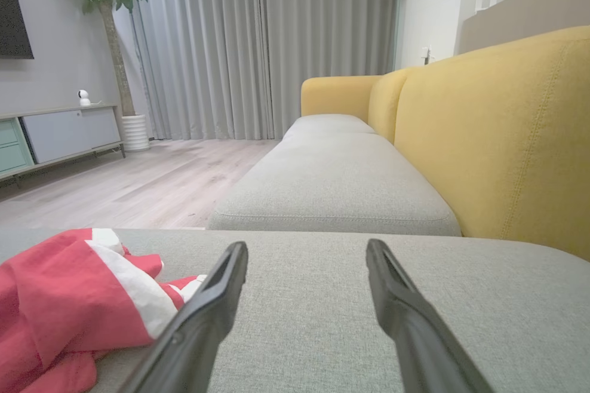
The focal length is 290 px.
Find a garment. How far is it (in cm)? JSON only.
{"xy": [39, 304], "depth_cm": 19.1}
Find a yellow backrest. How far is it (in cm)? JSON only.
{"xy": [546, 131], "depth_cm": 46.7}
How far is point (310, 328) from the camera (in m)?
0.26
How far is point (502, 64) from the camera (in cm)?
56.9
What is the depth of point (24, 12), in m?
2.11
